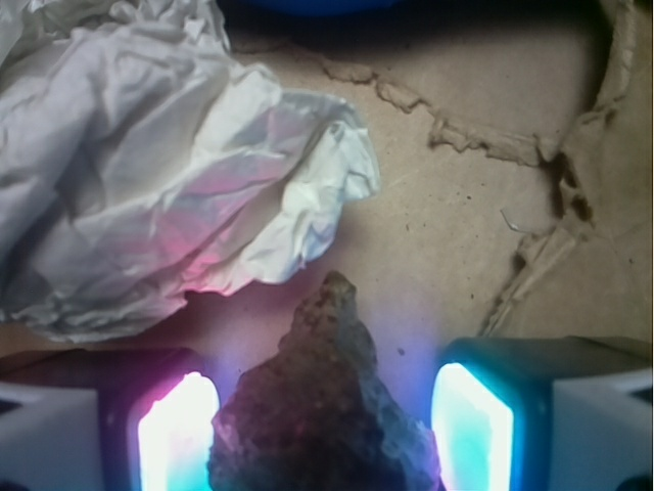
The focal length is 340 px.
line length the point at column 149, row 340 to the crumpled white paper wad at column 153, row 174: 1.7 inches.
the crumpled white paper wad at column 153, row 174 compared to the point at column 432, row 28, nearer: The crumpled white paper wad at column 153, row 174.
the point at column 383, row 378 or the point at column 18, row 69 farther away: The point at column 383, row 378.
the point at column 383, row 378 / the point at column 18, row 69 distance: 2.9 inches.
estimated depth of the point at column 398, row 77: 2.8 inches.
